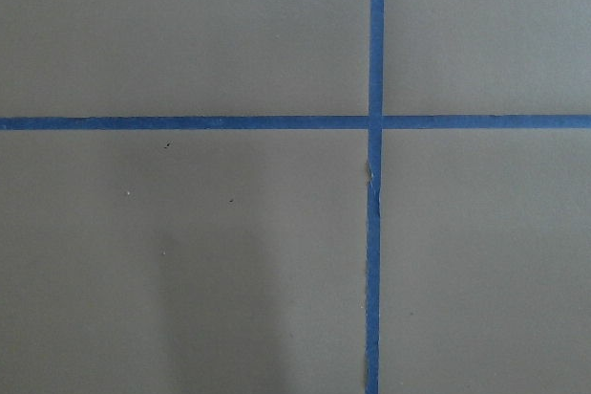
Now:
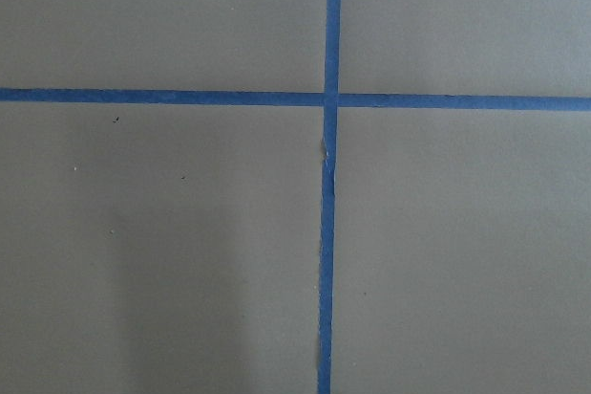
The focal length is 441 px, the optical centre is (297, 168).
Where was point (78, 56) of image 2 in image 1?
[131, 85]
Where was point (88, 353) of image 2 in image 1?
[141, 370]
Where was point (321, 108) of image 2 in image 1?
[366, 131]
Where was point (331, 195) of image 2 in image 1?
[377, 216]
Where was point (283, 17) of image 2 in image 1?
[327, 43]
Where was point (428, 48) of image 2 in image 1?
[472, 69]
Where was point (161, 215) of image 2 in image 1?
[211, 237]
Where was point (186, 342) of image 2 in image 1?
[236, 361]
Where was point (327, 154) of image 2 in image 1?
[371, 176]
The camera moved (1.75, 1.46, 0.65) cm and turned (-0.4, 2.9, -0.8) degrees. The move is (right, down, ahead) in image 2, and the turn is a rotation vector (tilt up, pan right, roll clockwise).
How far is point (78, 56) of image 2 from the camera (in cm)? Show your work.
Same point in image 1: (131, 85)
Lens distortion: small
Corrected for the turn = (131, 85) rotated by (0.4, -2.9, 0.8) degrees = (106, 78)
Disparity in x = 106 - 78 = 28 px
Pixels from centre = 106 - 297 = -191 px
Depth = (focal length * move right - pixels from centre * move ahead) / disparity = (441 * 1.75 - (-191) * 0.65) / 28 = (771.75 - (-124.15)) / 28 = 895.9 / 28 = 32.0 cm
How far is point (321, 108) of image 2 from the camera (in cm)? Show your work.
Same point in image 1: (366, 131)
Lens distortion: small
Corrected for the turn = (366, 131) rotated by (0.4, -2.9, 0.8) degrees = (344, 129)
Disparity in x = 344 - 321 = 23 px
Pixels from centre = 344 - 297 = 47 px
Depth = (focal length * move right - pixels from centre * move ahead) / disparity = (441 * 1.75 - 47 * 0.65) / 23 = (771.75 - 30.55) / 23 = 741.2 / 23 = 32.2 cm
